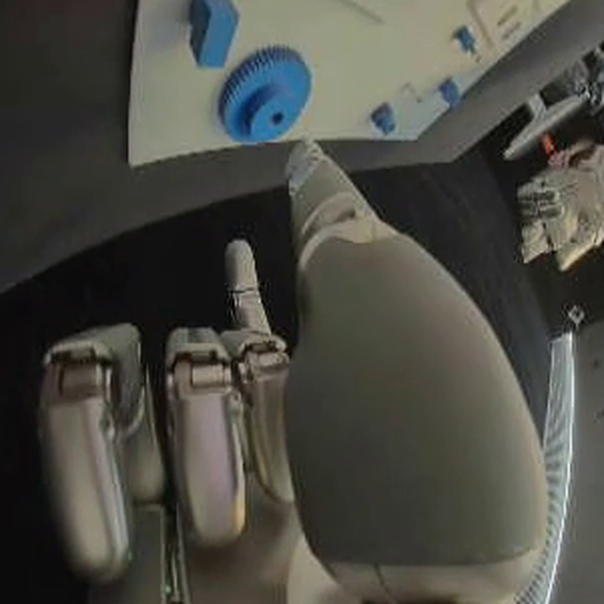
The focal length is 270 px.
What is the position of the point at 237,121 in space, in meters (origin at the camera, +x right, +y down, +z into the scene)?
(-0.041, -0.090, 0.153)

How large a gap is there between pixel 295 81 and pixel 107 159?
0.405 feet

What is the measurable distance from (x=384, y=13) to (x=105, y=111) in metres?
0.172

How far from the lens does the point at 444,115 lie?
0.346 metres

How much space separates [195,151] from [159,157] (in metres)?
0.027

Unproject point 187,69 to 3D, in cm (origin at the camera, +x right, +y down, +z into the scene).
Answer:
(-6.0, -9.6, 11.4)

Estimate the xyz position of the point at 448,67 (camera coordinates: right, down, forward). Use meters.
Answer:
(0.154, -0.202, 0.222)

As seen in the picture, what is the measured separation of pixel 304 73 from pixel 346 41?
3.7 centimetres

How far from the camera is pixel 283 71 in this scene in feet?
0.452

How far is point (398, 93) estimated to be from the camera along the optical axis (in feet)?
0.773

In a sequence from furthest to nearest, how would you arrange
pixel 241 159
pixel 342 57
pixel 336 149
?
1. pixel 336 149
2. pixel 241 159
3. pixel 342 57

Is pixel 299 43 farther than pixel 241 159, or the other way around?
pixel 241 159

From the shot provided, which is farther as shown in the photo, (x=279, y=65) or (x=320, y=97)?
(x=320, y=97)

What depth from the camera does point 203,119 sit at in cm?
15.2

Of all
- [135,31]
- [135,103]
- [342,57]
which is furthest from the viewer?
[342,57]

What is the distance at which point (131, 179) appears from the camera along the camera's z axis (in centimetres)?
16.3

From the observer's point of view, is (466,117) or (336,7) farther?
(466,117)

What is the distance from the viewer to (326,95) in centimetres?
19.2

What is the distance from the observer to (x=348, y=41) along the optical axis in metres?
0.147

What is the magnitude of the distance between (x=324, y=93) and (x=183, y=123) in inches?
4.29

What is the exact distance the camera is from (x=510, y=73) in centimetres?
29.0

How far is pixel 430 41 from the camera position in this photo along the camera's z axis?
0.175m
